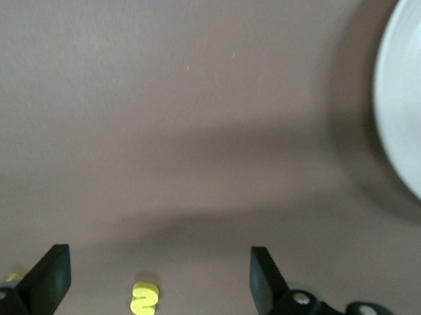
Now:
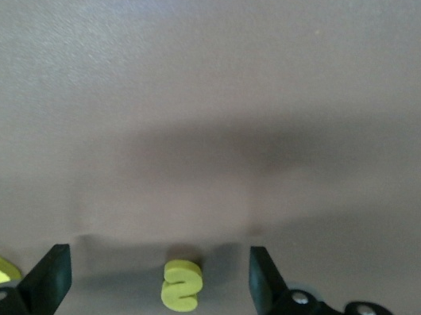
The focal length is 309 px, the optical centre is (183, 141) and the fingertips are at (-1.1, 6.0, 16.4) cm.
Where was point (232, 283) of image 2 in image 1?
[179, 299]
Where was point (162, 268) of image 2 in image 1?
[131, 287]
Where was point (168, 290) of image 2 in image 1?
[134, 302]
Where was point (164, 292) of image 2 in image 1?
[132, 303]
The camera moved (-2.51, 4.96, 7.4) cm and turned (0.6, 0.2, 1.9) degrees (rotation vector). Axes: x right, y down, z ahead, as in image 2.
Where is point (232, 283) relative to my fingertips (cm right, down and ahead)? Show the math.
Same point in image 1: (179, 299)
Lens distortion: small
Corrected for the turn = (179, 299) rotated by (-0.6, -0.2, -1.9) degrees = (183, 303)
Parallax in x = 183 - 232 = -49 px
Pixels from centre = 183 - 183 = 0 px
Depth = (focal length * move right - pixels from centre * move ahead) / parallax = (309 * (-2.51) - 0 * 7.4) / (-49) = (-775.59 - 0) / (-49) = -775.59 / (-49) = 15.8 cm
Right of the camera = (x - centre x) * depth / focal length = (232 - 183) * 15.8 / 309 = 2.5 cm
Down from the camera = (y - centre y) * depth / focal length = (283 - 141) * 15.8 / 309 = 7.3 cm
Offset = (right, down, depth) - fingertips = (2.5, 7.3, 15.8) - (-1.1, 6.0, 16.4) = (3.6, 1.3, -0.6) cm
Between the fingers? maybe
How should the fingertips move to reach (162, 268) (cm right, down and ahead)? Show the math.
Same point in image 1: (131, 287)
Lens distortion: small
Corrected for the turn = (131, 287) rotated by (-0.6, -0.2, -1.9) degrees = (135, 293)
Parallax in x = 135 - 162 = -27 px
Pixels from centre = 135 - 183 = -48 px
Depth = (focal length * move right - pixels from centre * move ahead) / parallax = (309 * (-2.51) - (-48) * 7.4) / (-27) = (-775.59 - (-355.2)) / (-27) = -420.39 / (-27) = 15.6 cm
Right of the camera = (x - centre x) * depth / focal length = (162 - 183) * 15.6 / 309 = -1.1 cm
Down from the camera = (y - centre y) * depth / focal length = (268 - 141) * 15.6 / 309 = 6.4 cm
Offset = (right, down, depth) - fingertips = (-1.1, 6.4, 15.6) - (-1.1, 6.0, 16.4) = (0.0, 0.4, -0.8) cm
Between the fingers? yes
